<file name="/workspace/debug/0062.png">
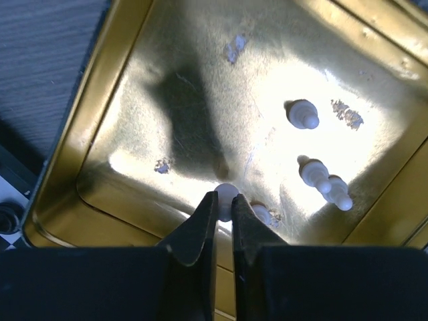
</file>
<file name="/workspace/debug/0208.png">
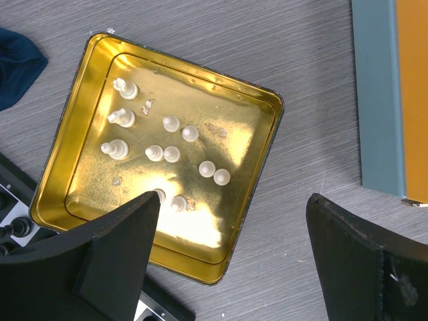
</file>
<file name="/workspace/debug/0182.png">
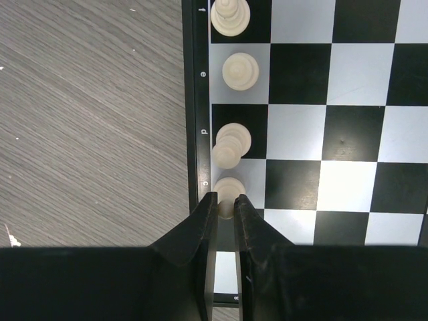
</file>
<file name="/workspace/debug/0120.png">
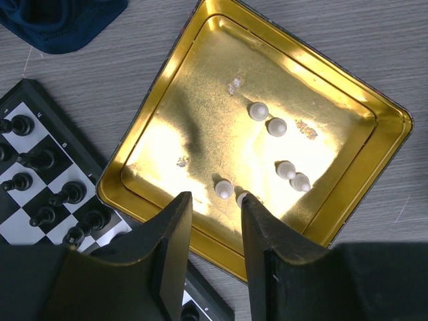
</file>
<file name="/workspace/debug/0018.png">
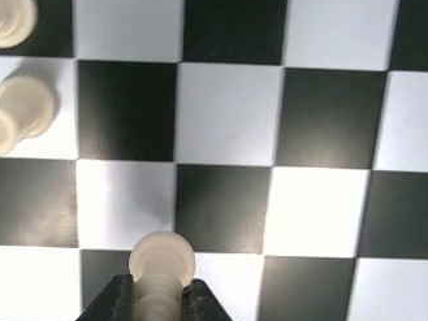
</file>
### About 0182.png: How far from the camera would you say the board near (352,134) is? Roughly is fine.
Roughly 16 cm.

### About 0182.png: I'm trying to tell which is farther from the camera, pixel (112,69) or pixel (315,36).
Pixel (112,69) sits farther back.

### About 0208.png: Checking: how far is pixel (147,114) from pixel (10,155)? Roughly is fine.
I get 15 cm.

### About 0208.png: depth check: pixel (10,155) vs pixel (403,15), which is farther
Pixel (10,155) lies farther out.

